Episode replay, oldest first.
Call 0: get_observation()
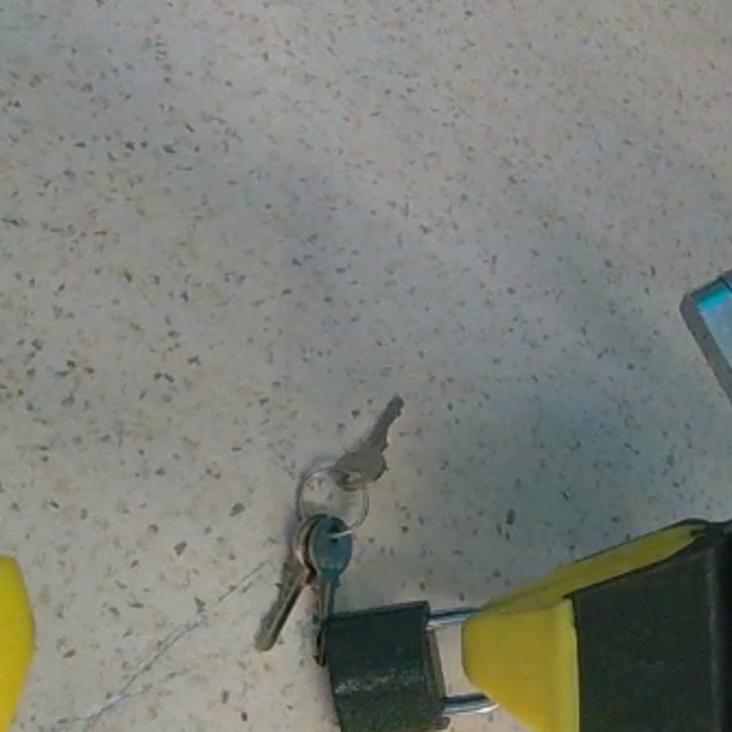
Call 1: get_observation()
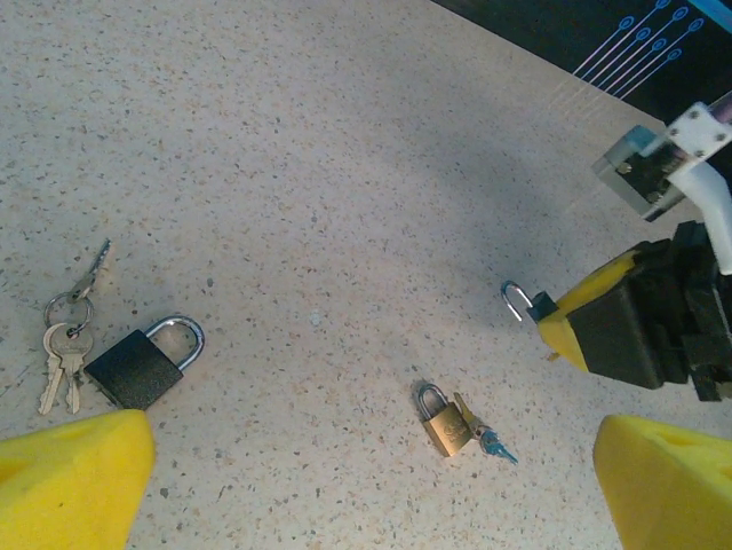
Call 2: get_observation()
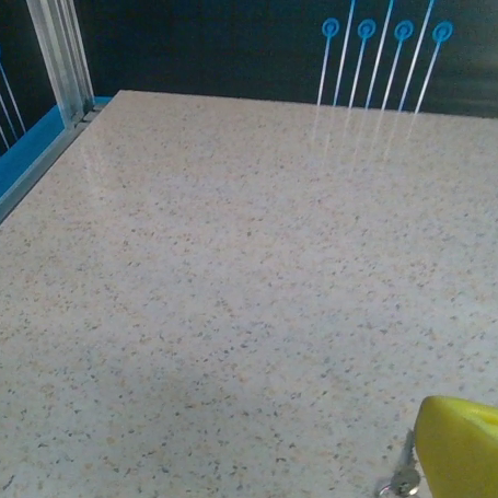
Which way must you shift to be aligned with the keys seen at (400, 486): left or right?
right
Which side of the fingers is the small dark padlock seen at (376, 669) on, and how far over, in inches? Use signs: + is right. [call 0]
-0.4
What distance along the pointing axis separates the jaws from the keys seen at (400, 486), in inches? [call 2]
3.0
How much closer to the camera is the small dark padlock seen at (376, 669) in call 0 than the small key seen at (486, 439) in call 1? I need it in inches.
2.5
